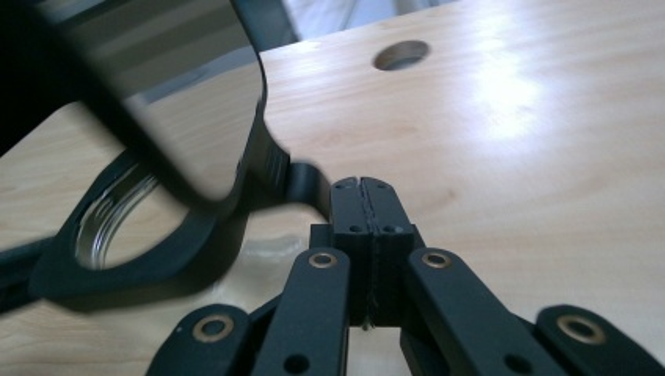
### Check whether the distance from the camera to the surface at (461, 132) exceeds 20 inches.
No

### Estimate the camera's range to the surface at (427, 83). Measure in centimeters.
25.6 centimeters

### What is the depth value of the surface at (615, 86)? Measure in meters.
0.194 meters

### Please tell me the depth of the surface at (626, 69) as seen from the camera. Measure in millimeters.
200 millimeters

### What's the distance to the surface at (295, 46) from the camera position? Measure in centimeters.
38.9 centimeters

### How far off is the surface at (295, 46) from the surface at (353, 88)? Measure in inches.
5.6 inches

